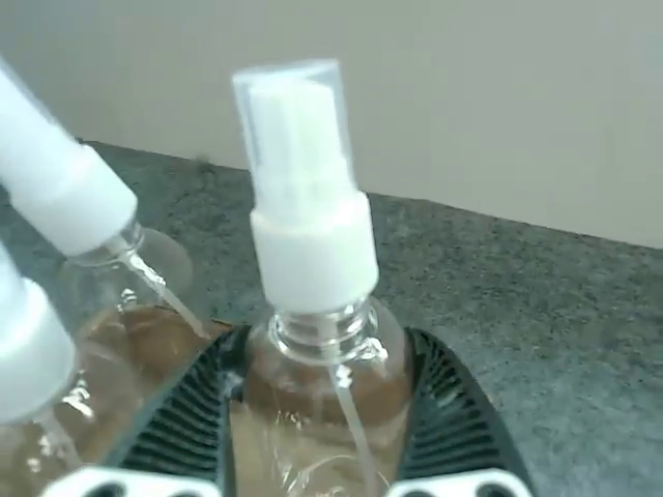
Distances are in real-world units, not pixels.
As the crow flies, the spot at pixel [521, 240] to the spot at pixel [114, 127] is 30 cm.
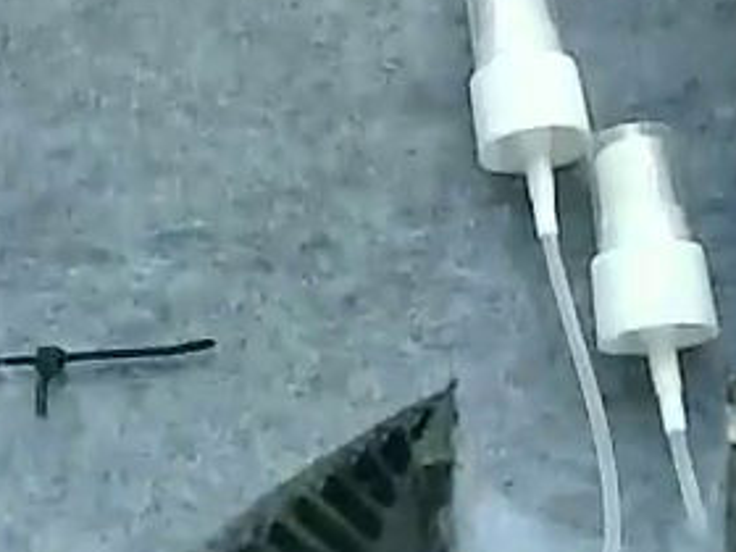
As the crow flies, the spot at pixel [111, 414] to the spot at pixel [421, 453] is 14 cm.
